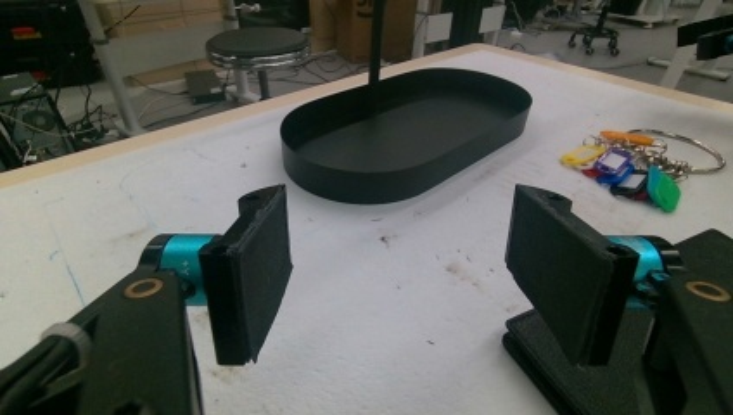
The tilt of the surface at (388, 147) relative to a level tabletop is 1 degree.
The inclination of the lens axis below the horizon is 37 degrees.
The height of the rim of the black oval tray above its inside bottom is 3.0 centimeters.
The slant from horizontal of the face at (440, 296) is 0 degrees.
